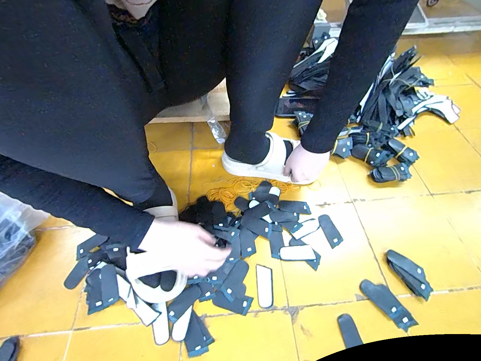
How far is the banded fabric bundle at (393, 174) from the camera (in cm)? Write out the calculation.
Endpoints: (370, 177), (409, 170)
True size ~ 10.0 cm
Apparent size = sqrt((409 - 370)**2 + (177 - 170)**2) = 40 px
Focal length ~ 200 px
Depth = focal length * true size / apparent size = 200 * 10.0 / 40 = 50.0 cm
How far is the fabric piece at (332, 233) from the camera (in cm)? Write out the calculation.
Endpoints: (321, 215), (338, 245)
True size ~ 7.9 cm
Apparent size = sqrt((338 - 321)**2 + (245 - 215)**2) = 34 px
Depth = focal length * true size / apparent size = 200 * 7.9 / 34 = 46.5 cm
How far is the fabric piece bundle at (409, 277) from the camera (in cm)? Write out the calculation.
Endpoints: (387, 250), (429, 296)
True size ~ 12.6 cm
Apparent size = sqrt((429 - 387)**2 + (296 - 250)**2) = 62 px
Depth = focal length * true size / apparent size = 200 * 12.6 / 62 = 40.6 cm
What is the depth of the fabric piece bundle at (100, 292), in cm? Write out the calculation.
Endpoints: (104, 264), (104, 309)
True size ~ 8.6 cm
Apparent size = 309 - 264 = 45 px
Depth = focal length * true size / apparent size = 200 * 8.6 / 45 = 38.2 cm
